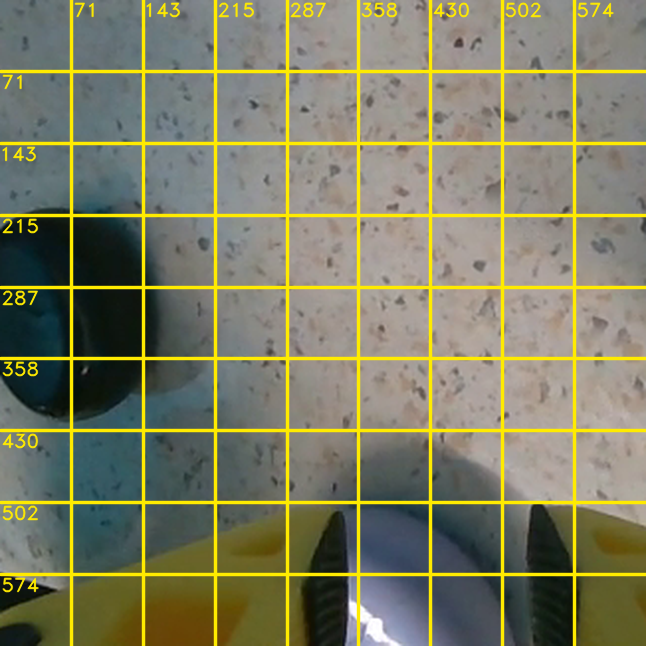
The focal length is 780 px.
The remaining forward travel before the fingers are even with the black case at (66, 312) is seven centimetres.
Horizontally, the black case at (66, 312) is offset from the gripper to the left.
